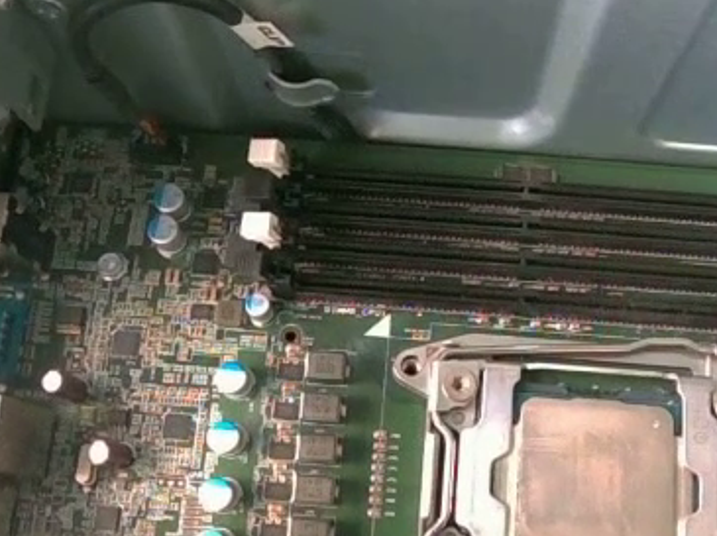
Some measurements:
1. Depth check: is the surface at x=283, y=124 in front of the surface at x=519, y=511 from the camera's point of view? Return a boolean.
False
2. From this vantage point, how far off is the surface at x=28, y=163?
22.3 centimetres.
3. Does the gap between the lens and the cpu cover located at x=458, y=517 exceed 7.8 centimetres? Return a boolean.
True
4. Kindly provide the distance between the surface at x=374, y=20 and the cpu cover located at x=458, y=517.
11.7 centimetres.
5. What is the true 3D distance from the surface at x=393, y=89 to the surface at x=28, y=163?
10.2 centimetres.
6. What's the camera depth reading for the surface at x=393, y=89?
20.7 centimetres.
